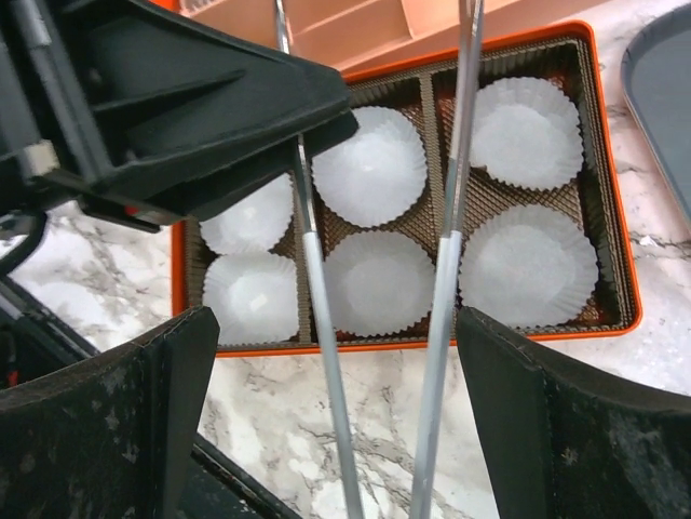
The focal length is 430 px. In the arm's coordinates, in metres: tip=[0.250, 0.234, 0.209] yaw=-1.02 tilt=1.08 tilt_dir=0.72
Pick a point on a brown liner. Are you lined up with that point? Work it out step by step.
Brown liner: pixel (421, 92)
Where the gripper would land if lowered straight down: (413, 329)
Error right in the image: about 0.017 m
Error up in the image: about 0.176 m
Image right, in the arm's axes = (cos(yaw), sin(yaw)) = (cos(-1.02), sin(-1.02)) = (0.523, -0.852)
Image up, in the arm's axes = (-sin(yaw), cos(yaw)) = (0.852, 0.523)
Move = error right * image right + error up * image up = 0.017 * (0.523, -0.852) + 0.176 * (0.852, 0.523) = (0.159, 0.078) m
New position = tip + move = (0.250, 0.234) + (0.159, 0.078) = (0.409, 0.312) m
Length of the move = sqrt(0.159^2 + 0.078^2) = 0.177 m
Lined up (within 0.02 m)? 0.177 >= 0.02, so no
